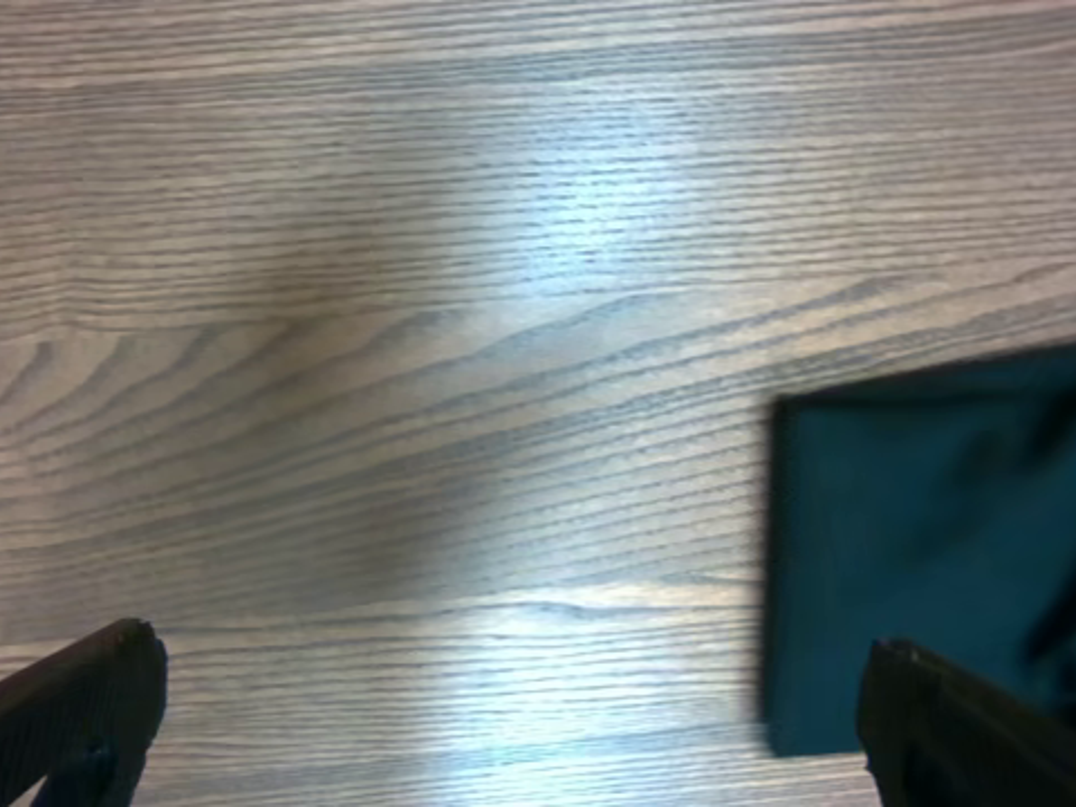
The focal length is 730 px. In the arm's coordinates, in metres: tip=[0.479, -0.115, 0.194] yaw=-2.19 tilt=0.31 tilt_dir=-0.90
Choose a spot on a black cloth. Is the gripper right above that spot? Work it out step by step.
Black cloth: pixel (998, 507)
Spot straight below the gripper: (470, 409)
Gap right in the picture ≈ 0.223 m
Gap up in the picture ≈ -0.041 m
Picture right, in the arm's axes = (cos(yaw), sin(yaw)) = (cos(-2.19), sin(-2.19)) = (-0.580, -0.814)
Picture up, in the arm's axes = (-sin(yaw), cos(yaw)) = (0.814, -0.580)
Move = gap right × picture right + gap up × picture up = 0.223 × (-0.580, -0.814) + (-0.041) × (0.814, -0.580) = (-0.163, -0.158) m
Goal = tip + move = (0.479, -0.115) + (-0.163, -0.158) = (0.316, -0.273) m
Length of the move = √((-0.163)² + (-0.158)²) = 0.227 m
Lined up (within 0.02 m)? 0.227 ≥ 0.02, so no
